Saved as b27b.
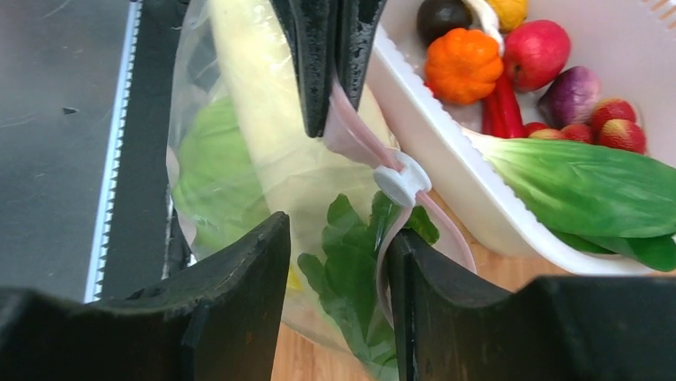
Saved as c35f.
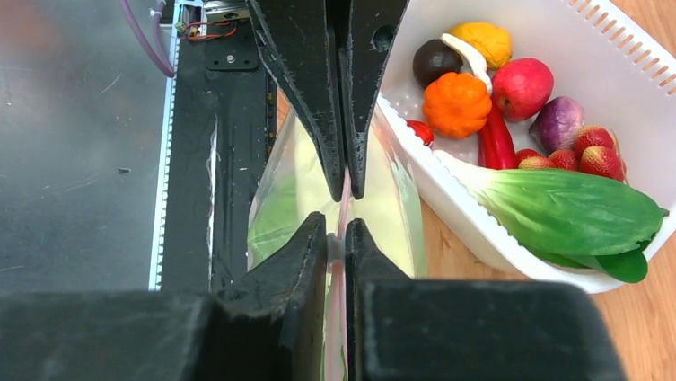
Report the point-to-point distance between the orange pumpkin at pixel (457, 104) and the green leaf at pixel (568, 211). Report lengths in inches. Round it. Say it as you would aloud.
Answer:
seven inches
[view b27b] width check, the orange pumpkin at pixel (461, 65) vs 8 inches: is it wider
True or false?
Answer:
false
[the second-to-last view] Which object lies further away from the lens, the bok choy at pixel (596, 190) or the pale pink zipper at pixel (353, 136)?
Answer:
the bok choy
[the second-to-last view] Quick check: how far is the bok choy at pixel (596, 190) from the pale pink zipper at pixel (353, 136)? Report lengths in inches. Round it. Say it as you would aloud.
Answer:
ten inches
